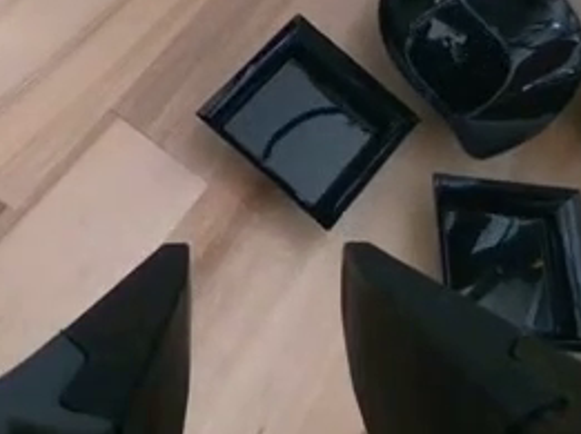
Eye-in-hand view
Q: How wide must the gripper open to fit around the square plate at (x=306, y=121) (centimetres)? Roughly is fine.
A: 6 centimetres
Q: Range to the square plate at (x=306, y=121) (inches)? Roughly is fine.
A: 11 inches
